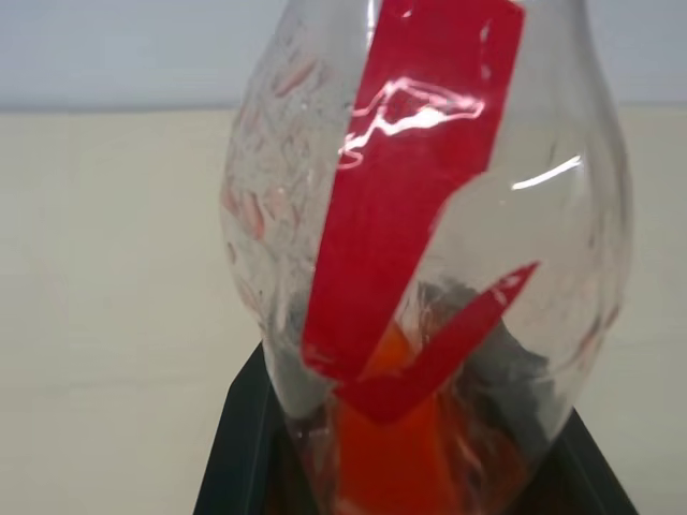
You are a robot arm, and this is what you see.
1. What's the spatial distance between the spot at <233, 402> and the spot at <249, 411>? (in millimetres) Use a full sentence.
The segment joining the spot at <233, 402> and the spot at <249, 411> has a length of 5 mm.
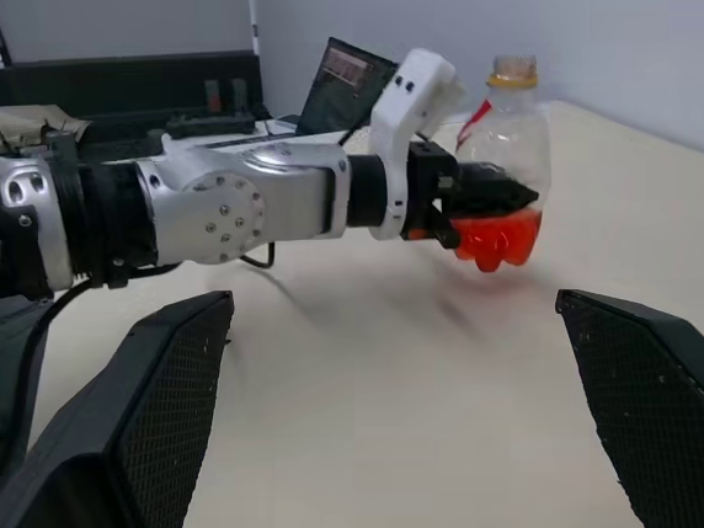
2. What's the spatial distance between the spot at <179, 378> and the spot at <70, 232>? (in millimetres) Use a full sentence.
The segment joining the spot at <179, 378> and the spot at <70, 232> has a length of 211 mm.
